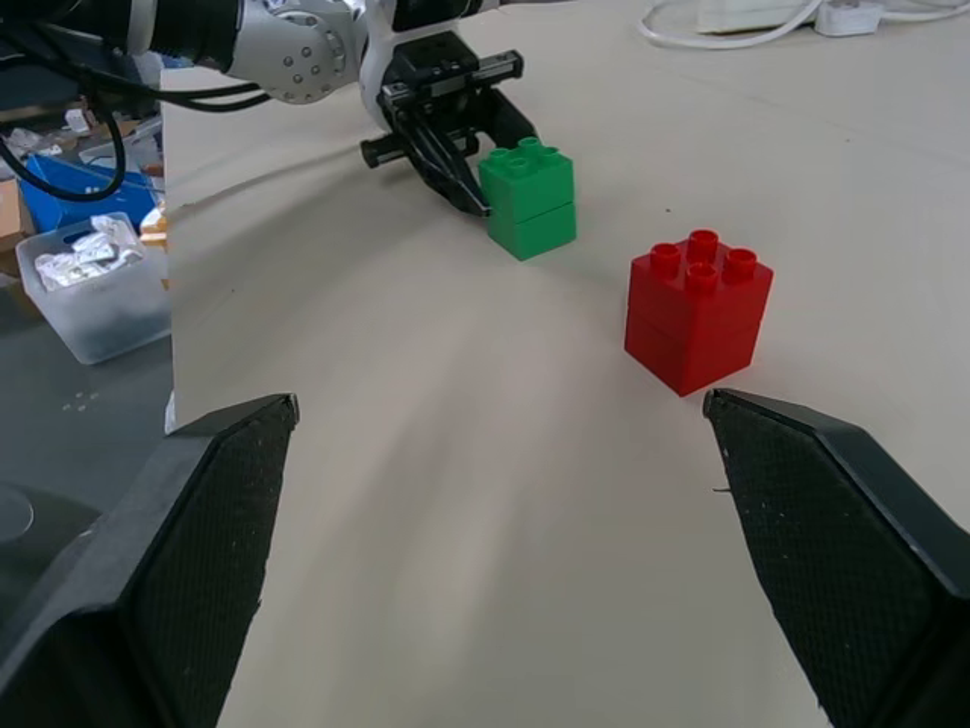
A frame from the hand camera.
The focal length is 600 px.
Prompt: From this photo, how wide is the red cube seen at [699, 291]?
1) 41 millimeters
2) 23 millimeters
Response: 1)

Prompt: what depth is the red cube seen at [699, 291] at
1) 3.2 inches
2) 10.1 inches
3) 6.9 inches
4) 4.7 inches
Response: 3)

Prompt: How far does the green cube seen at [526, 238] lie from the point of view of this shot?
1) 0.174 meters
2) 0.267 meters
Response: 2)

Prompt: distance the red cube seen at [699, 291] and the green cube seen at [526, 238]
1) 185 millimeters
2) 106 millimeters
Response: 2)

